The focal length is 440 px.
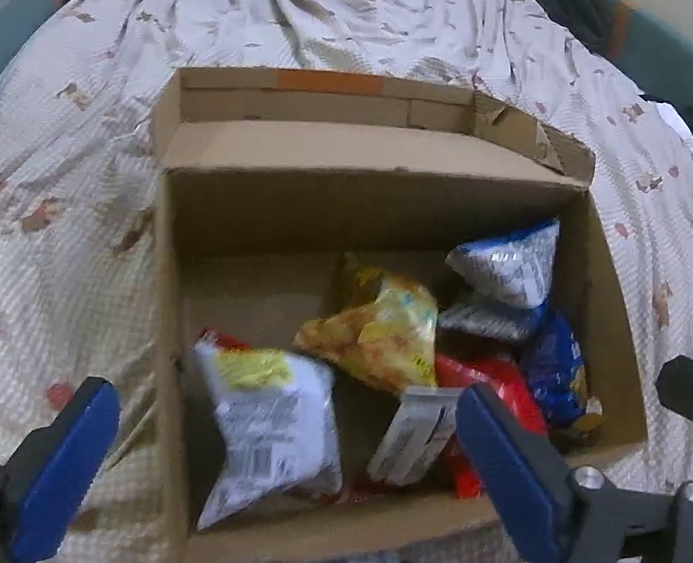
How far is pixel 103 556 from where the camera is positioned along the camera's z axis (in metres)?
0.18

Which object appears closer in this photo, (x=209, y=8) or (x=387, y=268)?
(x=387, y=268)

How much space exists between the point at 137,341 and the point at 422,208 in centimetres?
20.8

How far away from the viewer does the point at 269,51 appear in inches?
22.69

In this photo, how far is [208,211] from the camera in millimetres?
234

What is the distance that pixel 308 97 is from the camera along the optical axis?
1.199ft

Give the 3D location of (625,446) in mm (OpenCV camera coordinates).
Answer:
(188, 108, 232)

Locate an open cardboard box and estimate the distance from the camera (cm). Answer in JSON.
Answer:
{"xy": [384, 541], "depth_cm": 17.0}

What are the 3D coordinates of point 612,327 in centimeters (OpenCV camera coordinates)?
(18.5, 3.3, 26.3)

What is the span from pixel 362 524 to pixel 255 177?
0.610 ft

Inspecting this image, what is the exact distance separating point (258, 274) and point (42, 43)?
0.46 m

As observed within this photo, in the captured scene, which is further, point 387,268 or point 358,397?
point 387,268

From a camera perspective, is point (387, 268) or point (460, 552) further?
point (387, 268)

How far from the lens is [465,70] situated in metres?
0.60

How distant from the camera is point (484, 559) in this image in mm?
232

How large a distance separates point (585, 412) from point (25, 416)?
37.9cm

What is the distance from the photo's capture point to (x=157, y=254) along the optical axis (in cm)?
18.1

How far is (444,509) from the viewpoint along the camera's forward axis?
210mm

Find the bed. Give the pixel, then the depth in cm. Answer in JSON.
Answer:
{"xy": [13, 263], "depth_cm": 28.8}
